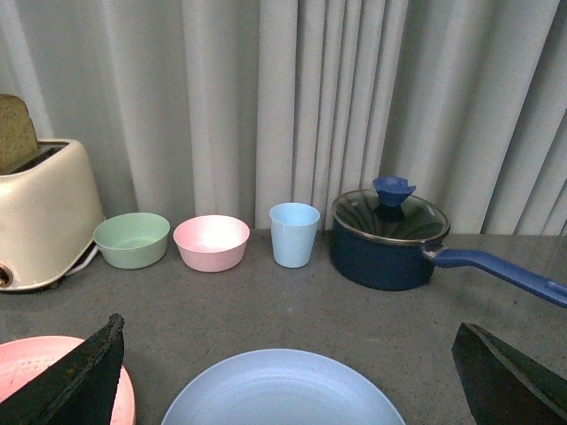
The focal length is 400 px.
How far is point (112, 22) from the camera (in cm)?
54.0
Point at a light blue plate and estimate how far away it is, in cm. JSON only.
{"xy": [285, 419], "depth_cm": 38.2}
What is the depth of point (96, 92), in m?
0.640
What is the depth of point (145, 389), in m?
0.417
